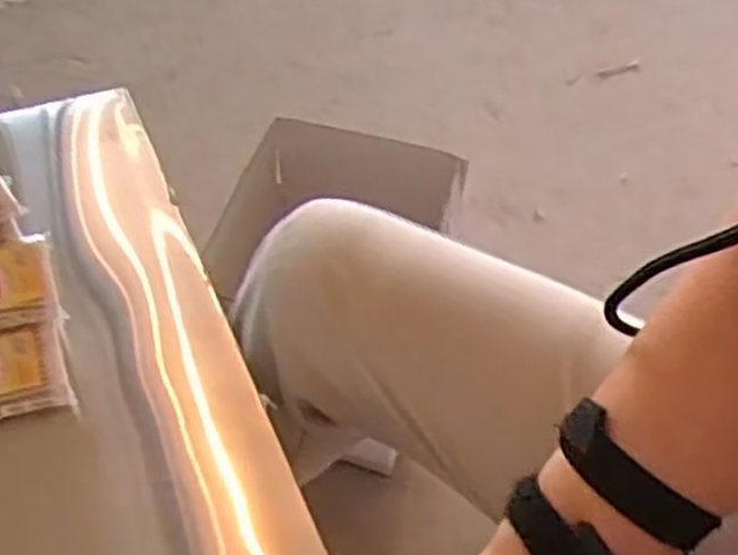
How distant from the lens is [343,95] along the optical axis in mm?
1405

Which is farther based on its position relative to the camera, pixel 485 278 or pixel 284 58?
pixel 284 58

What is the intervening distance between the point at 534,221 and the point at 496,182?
80mm

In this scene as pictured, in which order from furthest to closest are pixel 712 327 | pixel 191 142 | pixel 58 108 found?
pixel 191 142
pixel 58 108
pixel 712 327

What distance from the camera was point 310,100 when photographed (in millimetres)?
1389

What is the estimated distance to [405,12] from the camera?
1.511m

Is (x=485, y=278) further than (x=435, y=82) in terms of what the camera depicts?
No

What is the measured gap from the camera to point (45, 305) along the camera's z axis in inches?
21.31

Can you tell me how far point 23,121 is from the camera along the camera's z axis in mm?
674

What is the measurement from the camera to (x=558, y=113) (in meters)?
1.413

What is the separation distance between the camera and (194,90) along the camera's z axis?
1.357 meters

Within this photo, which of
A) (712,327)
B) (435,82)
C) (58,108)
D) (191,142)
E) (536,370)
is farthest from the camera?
(435,82)

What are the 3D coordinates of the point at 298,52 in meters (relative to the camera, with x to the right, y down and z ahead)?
(-0.111, -0.355, 1.434)

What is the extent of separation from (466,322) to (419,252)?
0.053 metres

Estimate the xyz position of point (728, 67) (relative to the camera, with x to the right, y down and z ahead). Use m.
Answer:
(0.592, -0.346, 1.526)

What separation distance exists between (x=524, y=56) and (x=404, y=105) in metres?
0.251

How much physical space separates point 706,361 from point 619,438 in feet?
0.158

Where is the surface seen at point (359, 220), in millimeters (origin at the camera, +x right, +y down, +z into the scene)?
(-6, -36, 581)

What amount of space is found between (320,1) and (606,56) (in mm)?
483

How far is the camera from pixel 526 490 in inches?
15.96

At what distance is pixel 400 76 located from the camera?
1422mm

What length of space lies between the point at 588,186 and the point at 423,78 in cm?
30.6

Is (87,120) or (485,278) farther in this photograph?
(87,120)
